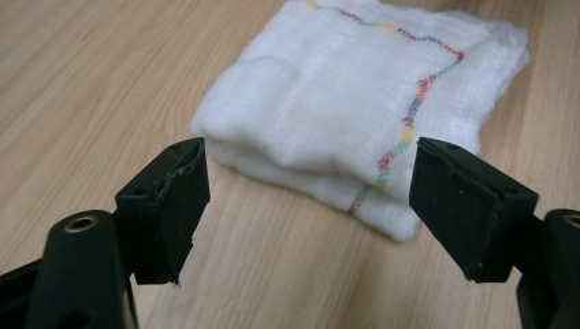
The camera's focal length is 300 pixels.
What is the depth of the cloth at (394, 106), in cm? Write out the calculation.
Physical size ≈ 12.9 cm
Edges: (251, 43), (478, 143)
Size in the image = √((478 − 251)² + (143 − 43)²) = 248 px
Depth = focal length × physical size ÷ size in the image = 300 × 12.9 ÷ 248 = 15.6 cm
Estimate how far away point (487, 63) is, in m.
0.152
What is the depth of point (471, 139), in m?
0.138
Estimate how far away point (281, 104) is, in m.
0.150
